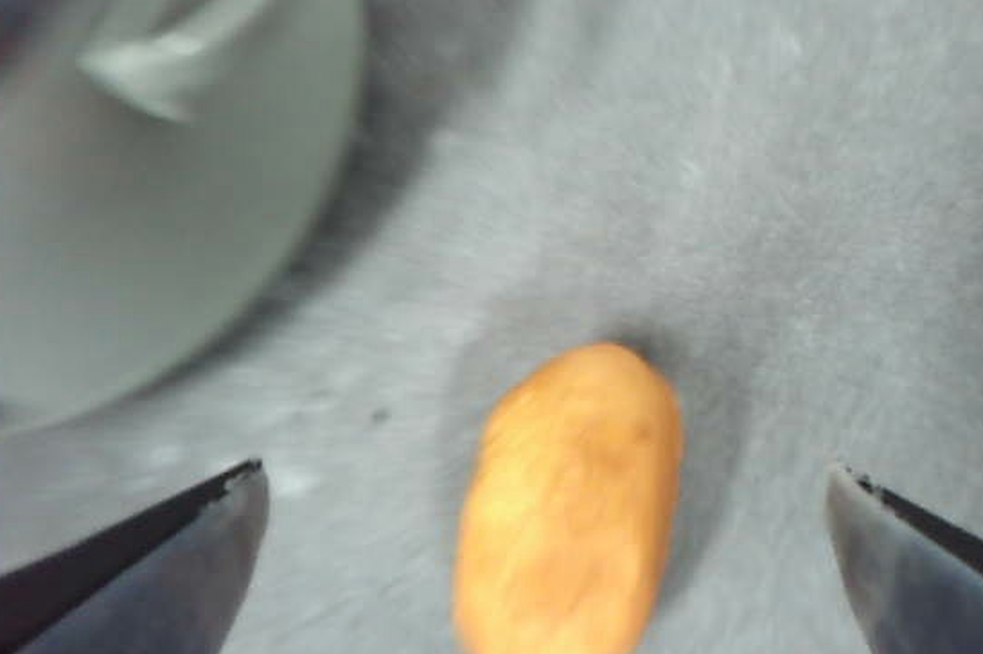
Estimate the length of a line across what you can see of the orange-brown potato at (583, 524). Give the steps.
True span ≈ 5.3 cm
Edges: (464, 503), (667, 540)
Span in pixels = √((667 - 464)² + (540 - 503)²) = 206 px
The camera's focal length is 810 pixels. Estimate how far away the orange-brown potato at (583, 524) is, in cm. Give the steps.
Distance from the camera = focal length · true span / span in pixels = 810 · 5.3 / 206 = 20.8 cm
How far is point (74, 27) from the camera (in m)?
0.17
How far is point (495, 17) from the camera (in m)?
0.30
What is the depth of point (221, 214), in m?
0.23
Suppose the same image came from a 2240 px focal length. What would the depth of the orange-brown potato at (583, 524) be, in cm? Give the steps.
Distance from the camera = focal length · true span / span in pixels = 2240 · 5.3 / 206 = 57.6 cm
